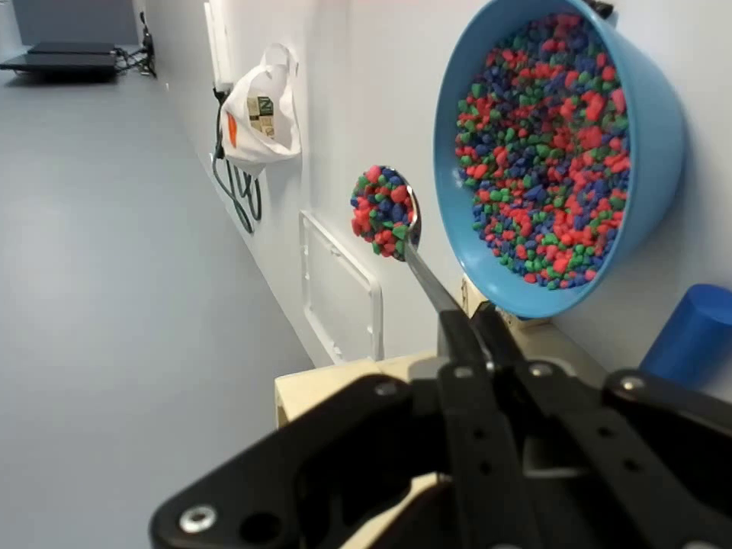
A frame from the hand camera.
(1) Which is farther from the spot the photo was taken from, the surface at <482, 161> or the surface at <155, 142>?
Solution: surface at <155, 142>
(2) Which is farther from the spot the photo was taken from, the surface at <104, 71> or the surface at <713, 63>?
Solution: surface at <104, 71>
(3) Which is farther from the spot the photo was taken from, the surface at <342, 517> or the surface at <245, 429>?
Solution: surface at <245, 429>
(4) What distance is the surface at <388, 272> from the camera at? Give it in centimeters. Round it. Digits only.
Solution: 68
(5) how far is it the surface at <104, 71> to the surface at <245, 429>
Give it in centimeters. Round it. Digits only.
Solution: 433
